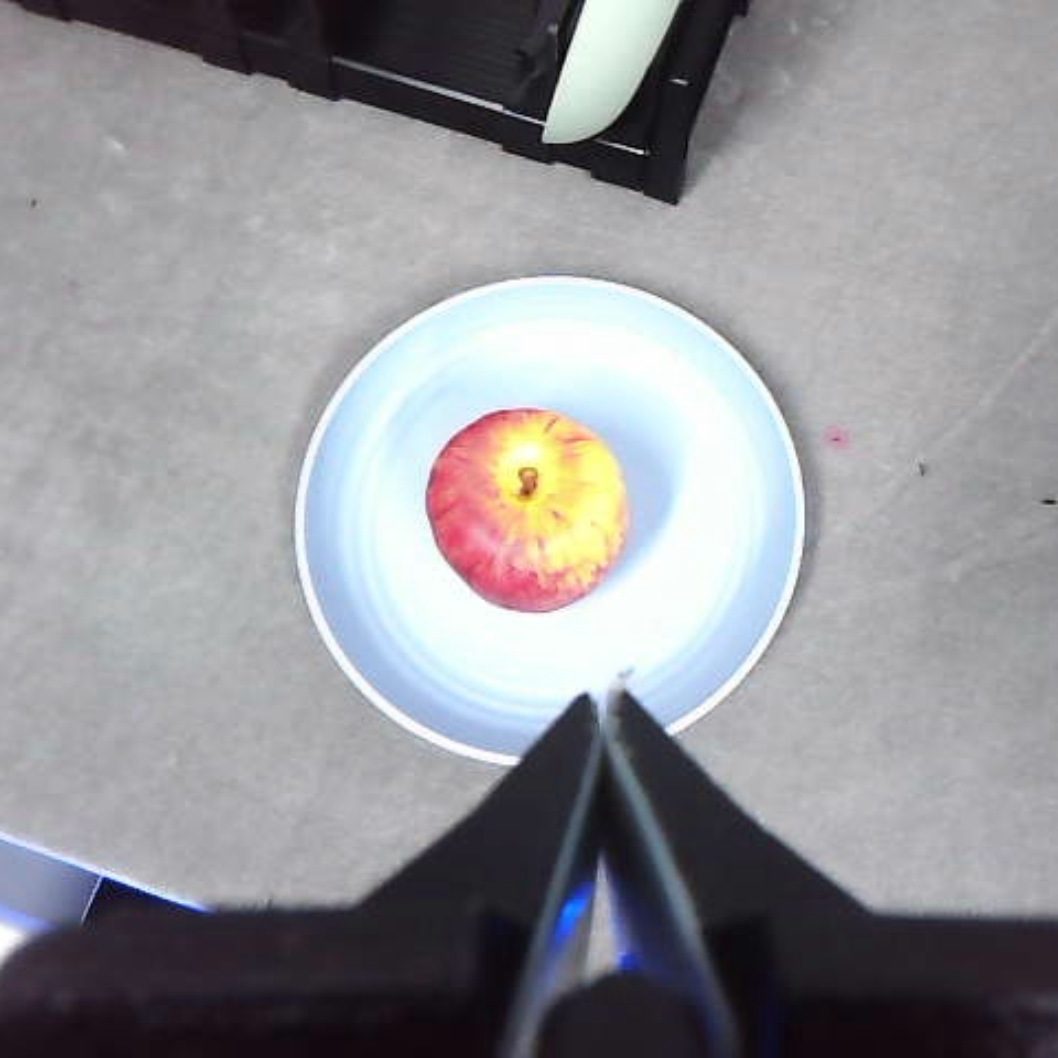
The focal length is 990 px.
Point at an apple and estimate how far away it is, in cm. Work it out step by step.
Position in the image: (525, 497)
Endpoints: (456, 433), (601, 578)
Span in pixels = √((601 − 456)² + (578 − 433)²) = 205 px
Real span ≈ 7.0 cm
Depth = focal length × real span / span in pixels = 990 × 7.0 / 205 = 33.8 cm
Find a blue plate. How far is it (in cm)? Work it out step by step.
Position in the image: (474, 673)
Endpoints: (299, 561), (798, 468)
Span in pixels = √((798 − 299)² + (561 − 468)²) = 508 px
Real span ≈ 19.9 cm
Depth = focal length × real span / span in pixels = 990 × 19.9 / 508 = 38.8 cm
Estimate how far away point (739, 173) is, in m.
0.451
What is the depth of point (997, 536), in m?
0.409
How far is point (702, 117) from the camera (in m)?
0.458
